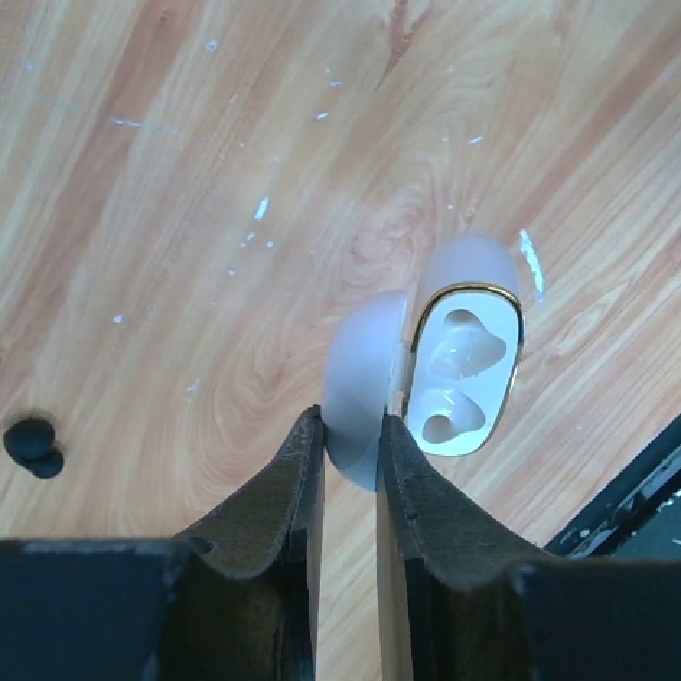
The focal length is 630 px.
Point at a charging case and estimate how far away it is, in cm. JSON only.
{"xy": [430, 375], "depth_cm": 13.7}
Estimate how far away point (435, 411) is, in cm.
14.7
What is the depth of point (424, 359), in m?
0.134
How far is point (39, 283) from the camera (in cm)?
22.6
